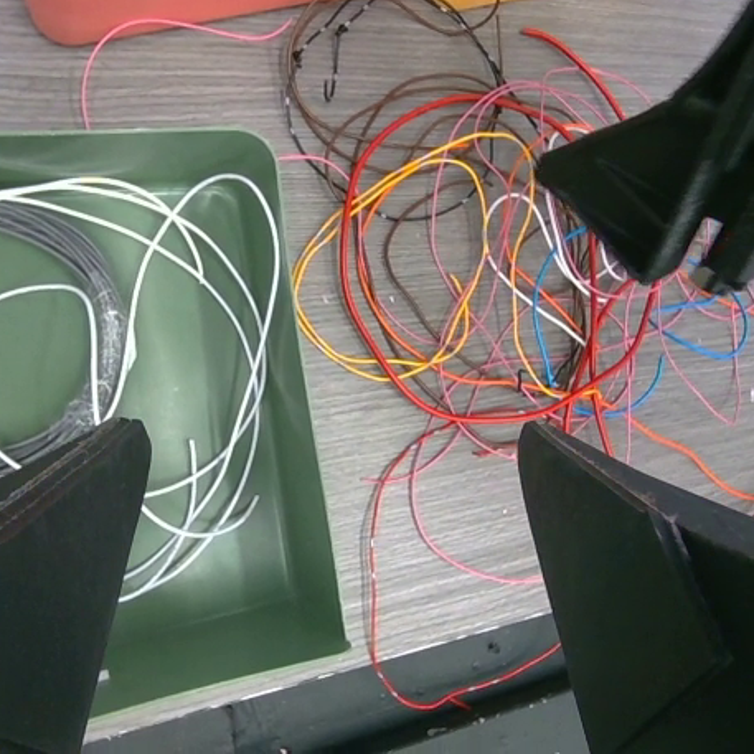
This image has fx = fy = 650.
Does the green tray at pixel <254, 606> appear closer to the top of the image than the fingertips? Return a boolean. false
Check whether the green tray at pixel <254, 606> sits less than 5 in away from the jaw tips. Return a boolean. false
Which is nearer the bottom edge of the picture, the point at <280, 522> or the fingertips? the point at <280, 522>
